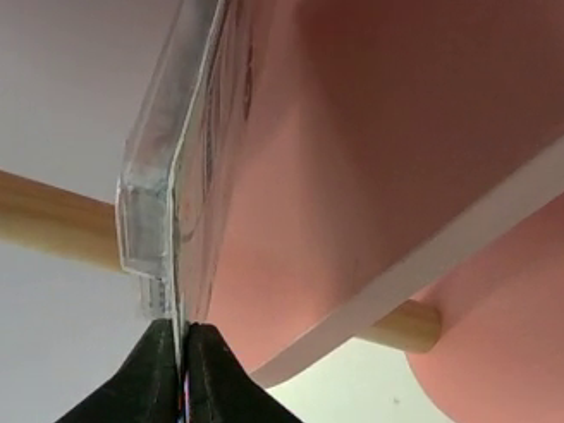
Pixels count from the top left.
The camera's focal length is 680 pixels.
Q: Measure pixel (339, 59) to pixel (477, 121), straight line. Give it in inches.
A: 3 inches or so.
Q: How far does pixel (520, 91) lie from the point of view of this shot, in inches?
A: The depth is 7 inches.
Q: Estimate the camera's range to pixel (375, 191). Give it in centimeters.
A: Approximately 20 centimeters.
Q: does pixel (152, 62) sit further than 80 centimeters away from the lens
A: no
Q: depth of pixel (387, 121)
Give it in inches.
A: It's about 8 inches away.
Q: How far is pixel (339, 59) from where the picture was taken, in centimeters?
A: It's roughly 24 centimeters from the lens.
